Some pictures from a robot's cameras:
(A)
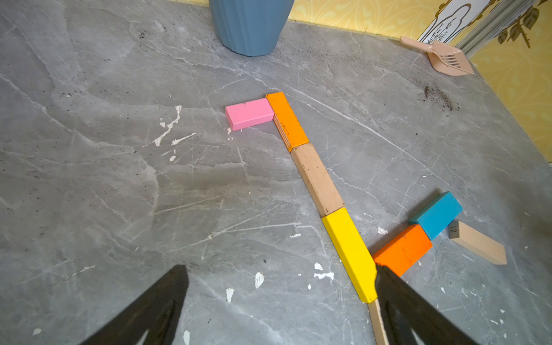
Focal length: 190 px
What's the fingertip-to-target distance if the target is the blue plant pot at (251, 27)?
about 29.3 cm
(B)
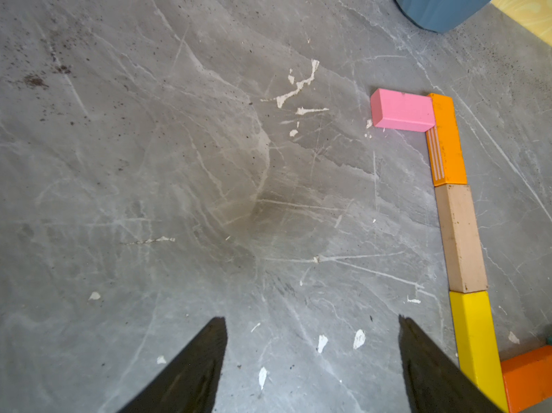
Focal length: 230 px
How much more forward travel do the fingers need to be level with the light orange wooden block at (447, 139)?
about 16.0 cm
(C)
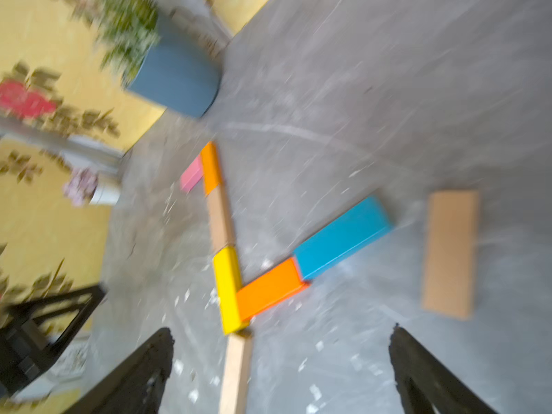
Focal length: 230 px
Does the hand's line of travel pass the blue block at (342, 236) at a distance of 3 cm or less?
no
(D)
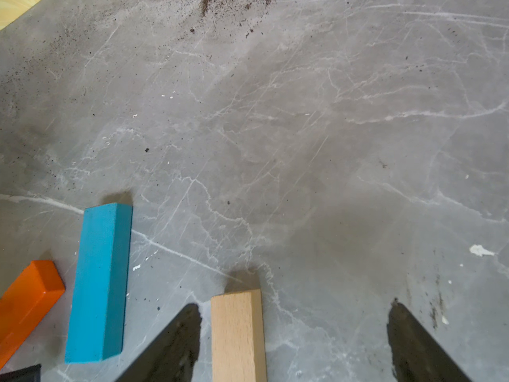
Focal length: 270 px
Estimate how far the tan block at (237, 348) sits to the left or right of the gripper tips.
2.8 cm left
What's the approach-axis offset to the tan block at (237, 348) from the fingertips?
about 2.3 cm
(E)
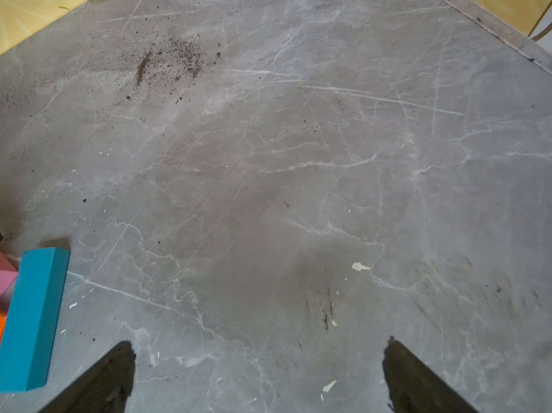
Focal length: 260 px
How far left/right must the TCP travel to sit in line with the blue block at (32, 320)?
15.9 cm left
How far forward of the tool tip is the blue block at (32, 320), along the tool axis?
about 6.6 cm
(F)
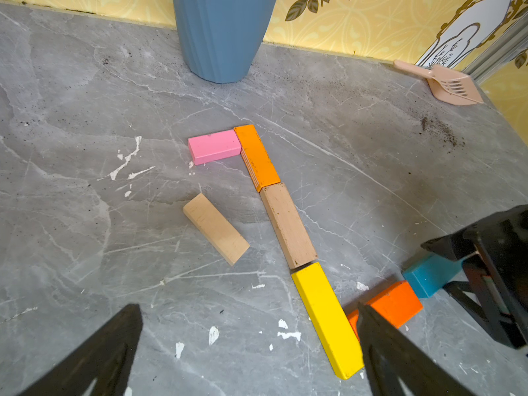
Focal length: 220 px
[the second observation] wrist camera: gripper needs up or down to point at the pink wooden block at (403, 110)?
up
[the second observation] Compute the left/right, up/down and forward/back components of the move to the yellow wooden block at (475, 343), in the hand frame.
13.5 cm right / 9.3 cm down / 5.5 cm forward
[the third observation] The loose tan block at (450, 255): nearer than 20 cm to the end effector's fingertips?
yes
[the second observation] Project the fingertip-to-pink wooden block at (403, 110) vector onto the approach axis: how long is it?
about 16.0 cm
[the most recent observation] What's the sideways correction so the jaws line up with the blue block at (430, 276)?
21.0 cm right
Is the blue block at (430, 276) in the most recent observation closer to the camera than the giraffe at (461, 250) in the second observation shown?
no
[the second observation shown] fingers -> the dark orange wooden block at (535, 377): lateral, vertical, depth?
19.8 cm right / 13.2 cm down / 5.1 cm forward
